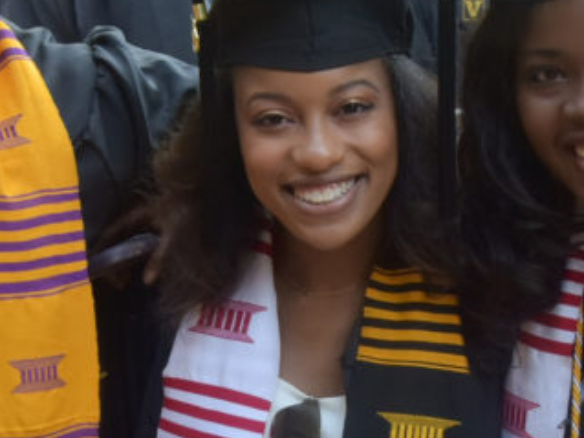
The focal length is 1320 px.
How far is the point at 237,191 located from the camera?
2068mm

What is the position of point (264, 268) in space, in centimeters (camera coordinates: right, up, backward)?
(-4, -8, -209)

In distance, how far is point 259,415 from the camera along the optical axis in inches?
78.4

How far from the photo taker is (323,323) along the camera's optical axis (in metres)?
2.10

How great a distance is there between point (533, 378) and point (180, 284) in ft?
1.81

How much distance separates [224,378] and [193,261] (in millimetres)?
185

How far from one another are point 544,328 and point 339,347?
33cm

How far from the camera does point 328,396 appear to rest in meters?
2.03

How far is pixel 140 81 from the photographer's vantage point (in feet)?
7.33

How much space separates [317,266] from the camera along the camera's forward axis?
214 cm

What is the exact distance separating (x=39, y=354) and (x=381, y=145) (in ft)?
1.95

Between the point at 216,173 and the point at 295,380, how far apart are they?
343 mm

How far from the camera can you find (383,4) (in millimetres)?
2047

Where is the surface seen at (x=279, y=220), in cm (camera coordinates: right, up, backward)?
(-2, 0, -211)

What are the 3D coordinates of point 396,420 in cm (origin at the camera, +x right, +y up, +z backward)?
(15, -29, -190)

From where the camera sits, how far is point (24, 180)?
199 centimetres

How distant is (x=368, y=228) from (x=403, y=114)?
189 millimetres

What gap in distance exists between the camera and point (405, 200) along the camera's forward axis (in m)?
2.01
